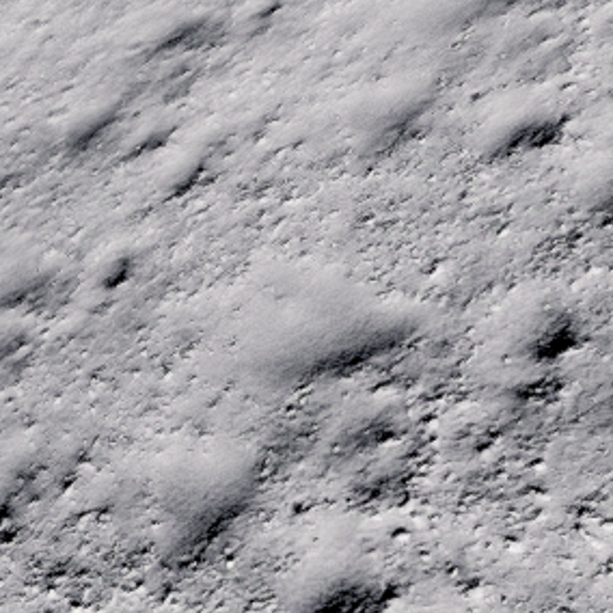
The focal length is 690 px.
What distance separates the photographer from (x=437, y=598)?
14.2 ft

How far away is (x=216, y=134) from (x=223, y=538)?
15.3ft

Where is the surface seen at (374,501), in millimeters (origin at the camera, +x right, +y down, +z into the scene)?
(431, 1342, 4818)

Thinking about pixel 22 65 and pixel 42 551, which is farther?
pixel 22 65

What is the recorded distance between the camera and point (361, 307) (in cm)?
582

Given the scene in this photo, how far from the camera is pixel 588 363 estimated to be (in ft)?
16.4

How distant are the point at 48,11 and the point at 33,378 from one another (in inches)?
292

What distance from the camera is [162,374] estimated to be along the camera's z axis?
6.06 m

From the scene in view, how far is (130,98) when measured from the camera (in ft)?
29.5

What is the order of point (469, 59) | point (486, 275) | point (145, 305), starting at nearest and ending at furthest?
point (486, 275)
point (145, 305)
point (469, 59)

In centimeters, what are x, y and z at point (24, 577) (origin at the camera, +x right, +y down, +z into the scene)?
(-231, 224, 524)

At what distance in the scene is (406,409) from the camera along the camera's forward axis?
5164mm

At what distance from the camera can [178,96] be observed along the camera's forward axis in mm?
8589

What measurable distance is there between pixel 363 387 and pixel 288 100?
12.3 feet

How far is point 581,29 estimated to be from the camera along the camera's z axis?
22.6 ft

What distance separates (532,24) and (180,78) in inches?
158

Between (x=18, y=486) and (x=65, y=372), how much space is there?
1226 millimetres

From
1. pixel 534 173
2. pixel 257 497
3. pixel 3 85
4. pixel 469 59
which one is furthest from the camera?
pixel 3 85

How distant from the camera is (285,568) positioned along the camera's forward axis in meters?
4.70

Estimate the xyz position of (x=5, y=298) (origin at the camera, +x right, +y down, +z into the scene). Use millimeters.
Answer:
(-3511, -93, 7566)

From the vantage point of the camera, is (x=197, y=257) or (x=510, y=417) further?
(x=197, y=257)

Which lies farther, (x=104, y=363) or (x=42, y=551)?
(x=104, y=363)

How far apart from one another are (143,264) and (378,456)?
11.0 ft
